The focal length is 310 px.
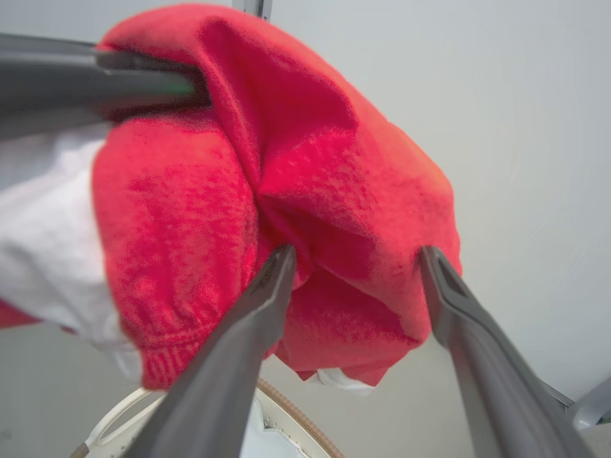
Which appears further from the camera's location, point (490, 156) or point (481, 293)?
point (481, 293)

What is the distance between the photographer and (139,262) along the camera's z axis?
8.7 cm

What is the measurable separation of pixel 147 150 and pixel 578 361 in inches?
30.40

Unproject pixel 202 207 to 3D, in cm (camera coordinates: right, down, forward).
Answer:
(-2.8, -0.6, 9.2)

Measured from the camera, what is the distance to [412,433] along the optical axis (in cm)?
55.1

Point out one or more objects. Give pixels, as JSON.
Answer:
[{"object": "red cloth", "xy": [321, 159]}]

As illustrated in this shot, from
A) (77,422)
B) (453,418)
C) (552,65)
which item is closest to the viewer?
(552,65)

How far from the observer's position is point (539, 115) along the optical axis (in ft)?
1.521

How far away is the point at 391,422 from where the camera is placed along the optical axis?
0.564m

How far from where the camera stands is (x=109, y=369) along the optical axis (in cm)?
58.8

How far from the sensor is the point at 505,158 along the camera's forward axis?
51.6 centimetres

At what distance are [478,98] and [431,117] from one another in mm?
88

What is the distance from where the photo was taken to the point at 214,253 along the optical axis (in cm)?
9.3

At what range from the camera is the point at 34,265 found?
0.270 ft

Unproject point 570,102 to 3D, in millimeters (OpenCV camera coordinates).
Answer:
(401, -196, 431)

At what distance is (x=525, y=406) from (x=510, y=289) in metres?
0.645

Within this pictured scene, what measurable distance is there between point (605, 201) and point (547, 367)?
0.360 m

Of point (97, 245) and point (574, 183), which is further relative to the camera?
point (574, 183)
